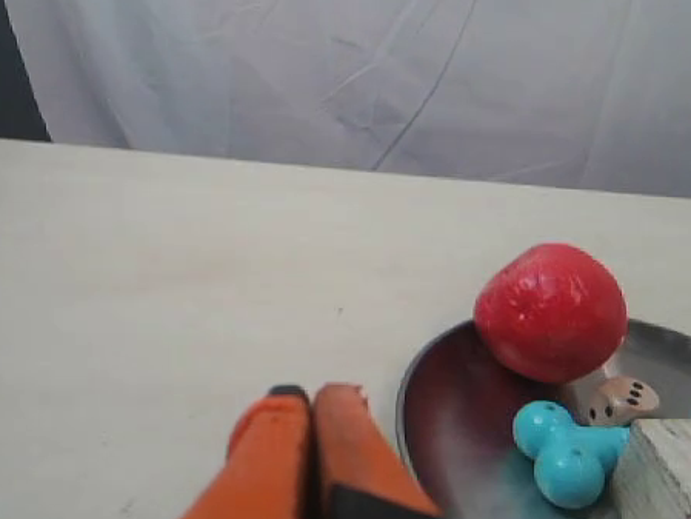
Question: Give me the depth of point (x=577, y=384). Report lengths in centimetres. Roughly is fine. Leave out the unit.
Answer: 45

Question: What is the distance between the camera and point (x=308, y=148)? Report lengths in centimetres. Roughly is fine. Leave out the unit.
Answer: 84

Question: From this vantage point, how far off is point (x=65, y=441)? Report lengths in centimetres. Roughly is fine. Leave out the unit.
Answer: 37

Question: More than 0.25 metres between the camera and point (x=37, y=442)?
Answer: Yes

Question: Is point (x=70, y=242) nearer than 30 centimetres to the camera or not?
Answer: No

